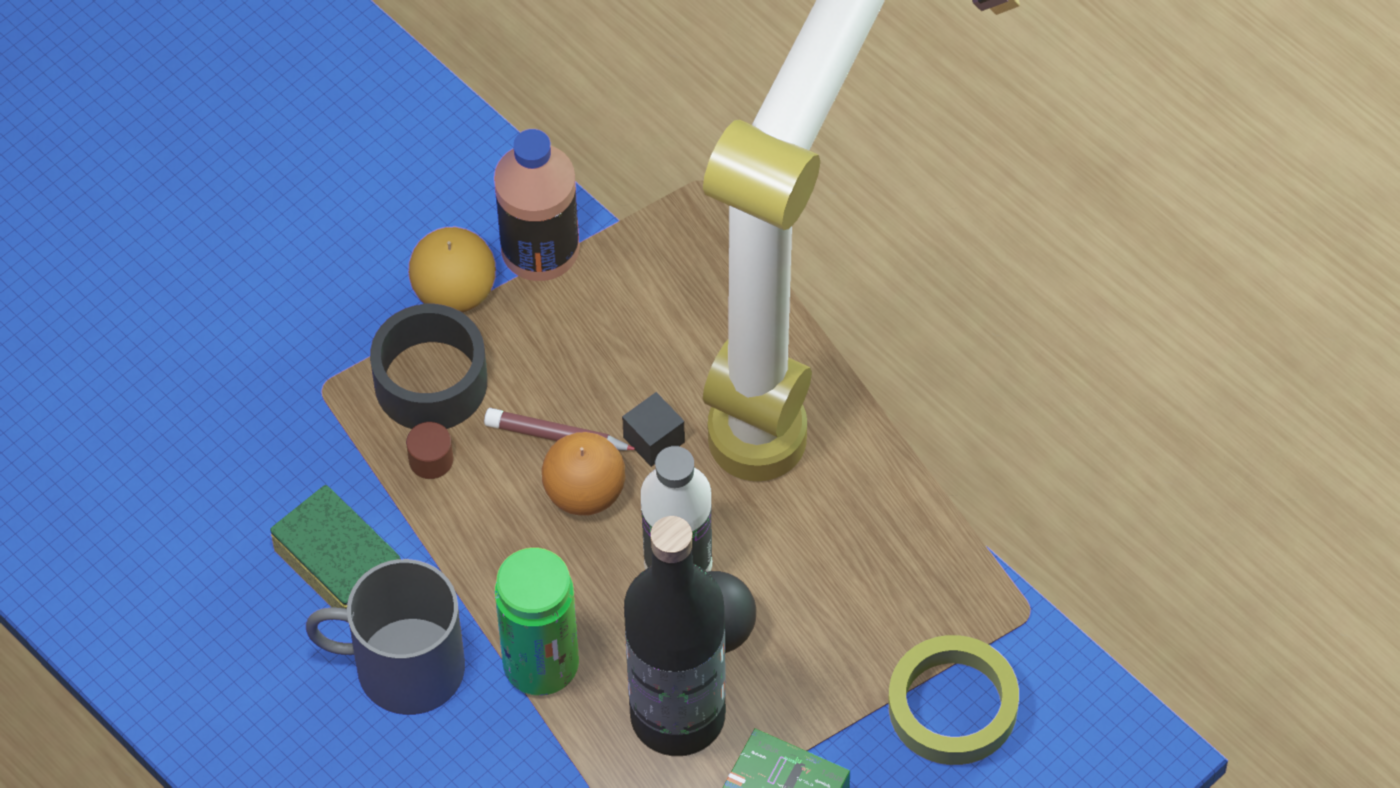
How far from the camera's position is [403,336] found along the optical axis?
378.1 cm

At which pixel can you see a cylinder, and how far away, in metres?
(429, 450), 3.716 metres

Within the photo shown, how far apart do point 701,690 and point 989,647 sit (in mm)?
253

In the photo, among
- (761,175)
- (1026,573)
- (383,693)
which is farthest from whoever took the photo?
(1026,573)

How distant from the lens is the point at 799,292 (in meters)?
4.91

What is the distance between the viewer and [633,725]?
11.865ft

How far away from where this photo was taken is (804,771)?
3.56 meters

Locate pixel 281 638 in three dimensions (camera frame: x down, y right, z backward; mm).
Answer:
(195, -334, -3672)

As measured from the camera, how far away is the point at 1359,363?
15.927ft

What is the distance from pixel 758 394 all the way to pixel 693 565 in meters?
0.25

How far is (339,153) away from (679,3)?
1.25 metres

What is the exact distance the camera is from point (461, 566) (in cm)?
369.9

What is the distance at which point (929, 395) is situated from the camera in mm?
4841

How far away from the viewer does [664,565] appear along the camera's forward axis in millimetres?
3385

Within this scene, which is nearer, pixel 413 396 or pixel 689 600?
pixel 689 600

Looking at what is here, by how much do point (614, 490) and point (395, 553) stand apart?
18.2 centimetres

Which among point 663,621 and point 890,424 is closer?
point 663,621

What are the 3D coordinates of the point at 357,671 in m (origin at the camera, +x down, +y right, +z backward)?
(0.220, -0.271, -3.636)
